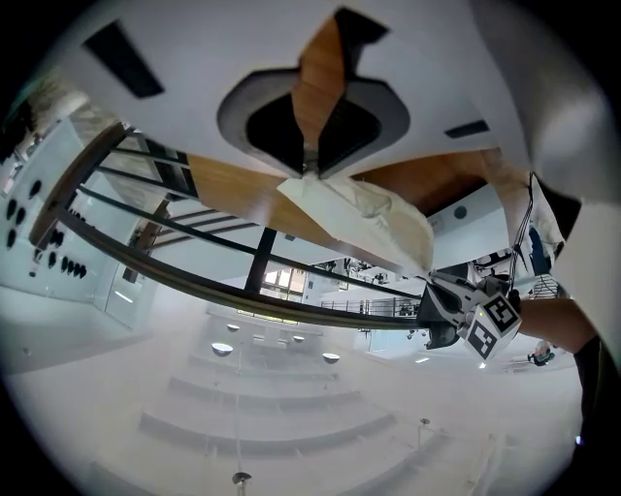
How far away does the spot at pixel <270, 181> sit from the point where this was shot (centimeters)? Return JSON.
{"estimate_cm": 30.1}
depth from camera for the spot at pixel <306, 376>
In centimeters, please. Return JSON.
{"estimate_cm": 422.7}
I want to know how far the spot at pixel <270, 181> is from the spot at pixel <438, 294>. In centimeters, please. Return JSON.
{"estimate_cm": 44.2}
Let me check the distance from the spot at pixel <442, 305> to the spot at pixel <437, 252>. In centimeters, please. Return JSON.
{"estimate_cm": 16.0}
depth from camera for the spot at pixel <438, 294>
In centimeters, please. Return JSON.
{"estimate_cm": 24.9}
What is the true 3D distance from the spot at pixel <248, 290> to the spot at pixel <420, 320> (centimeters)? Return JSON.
{"estimate_cm": 94.7}
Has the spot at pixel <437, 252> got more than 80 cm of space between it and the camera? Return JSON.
{"estimate": false}
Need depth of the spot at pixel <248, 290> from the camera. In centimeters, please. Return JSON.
{"estimate_cm": 53.4}
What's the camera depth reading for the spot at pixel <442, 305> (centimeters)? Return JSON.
{"estimate_cm": 23.7}
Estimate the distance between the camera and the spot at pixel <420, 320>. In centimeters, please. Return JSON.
{"estimate_cm": 70.8}
